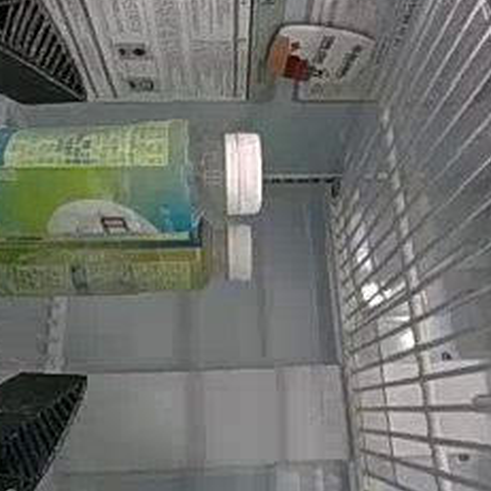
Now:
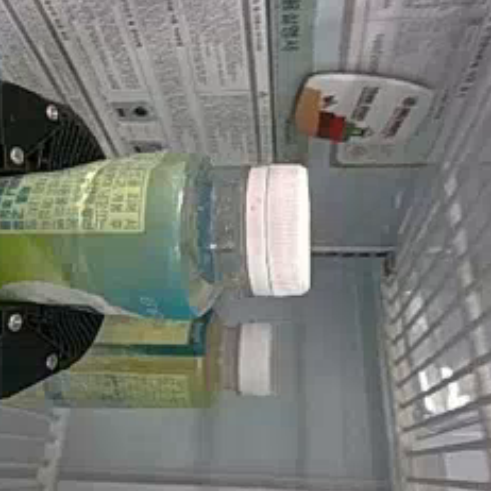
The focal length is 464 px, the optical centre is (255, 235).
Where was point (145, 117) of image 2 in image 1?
[142, 57]
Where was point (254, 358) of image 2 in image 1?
[239, 249]
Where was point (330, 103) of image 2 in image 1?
[296, 48]
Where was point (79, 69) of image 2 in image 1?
[93, 13]
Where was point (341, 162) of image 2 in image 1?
[301, 98]
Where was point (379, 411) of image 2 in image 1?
[327, 304]
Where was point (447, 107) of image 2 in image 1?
[384, 54]
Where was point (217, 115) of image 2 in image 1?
[204, 57]
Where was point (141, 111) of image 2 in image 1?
[139, 51]
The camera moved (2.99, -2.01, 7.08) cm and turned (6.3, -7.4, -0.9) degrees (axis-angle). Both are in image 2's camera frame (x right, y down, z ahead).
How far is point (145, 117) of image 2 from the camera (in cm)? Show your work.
Match in image 1: (142, 57)
Lens distortion: small
Corrected for the turn = (142, 57) rotated by (-6.3, 7.4, 0.9) degrees = (209, 115)
Shift in x = 209 - 145 = 64 px
Pixels from centre = 209 - 255 = -46 px
Depth = (focal length × move right - pixels from centre × move ahead) / shift = (464 × 2.99 - (-46) × 7.08) / 64 = (1387.36 - (-325.68)) / 64 = 1713.04 / 64 = 26.8 cm
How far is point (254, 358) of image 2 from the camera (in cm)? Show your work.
Match in image 1: (239, 249)
Lens distortion: small
Corrected for the turn = (239, 249) rotated by (-6.3, 7.4, 0.9) degrees = (299, 301)
Shift in y = 301 - 358 = -57 px
Pixels from centre = 301 - 235 = 66 px
Depth = (focal length × move down - pixels from centre × move ahead) / shift = (464 × (-2.01) - 66 × 7.08) / (-57) = (-932.64 - 467.28) / (-57) = -1399.92 / (-57) = 24.6 cm
